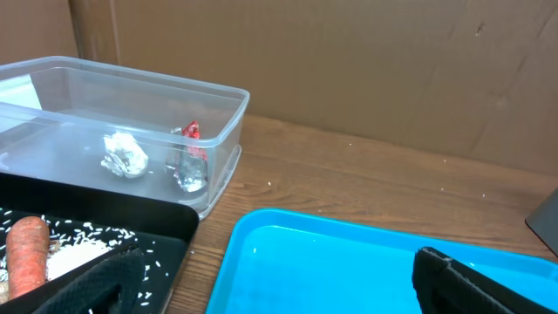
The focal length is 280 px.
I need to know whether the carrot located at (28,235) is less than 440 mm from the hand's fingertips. Yes.
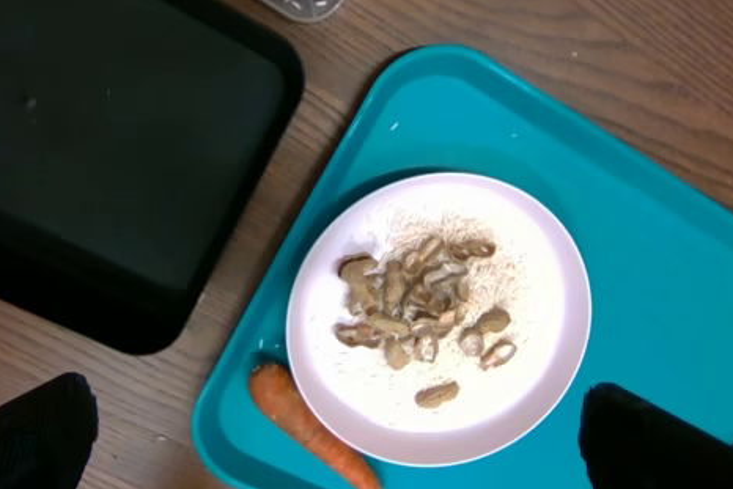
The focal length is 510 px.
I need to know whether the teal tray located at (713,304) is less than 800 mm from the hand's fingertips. Yes.
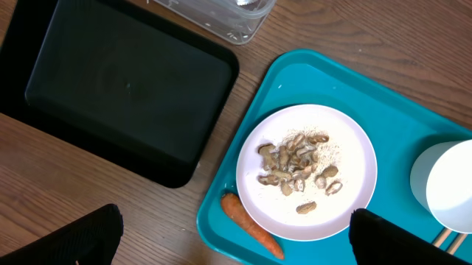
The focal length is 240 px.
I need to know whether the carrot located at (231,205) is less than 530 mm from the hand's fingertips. Yes.
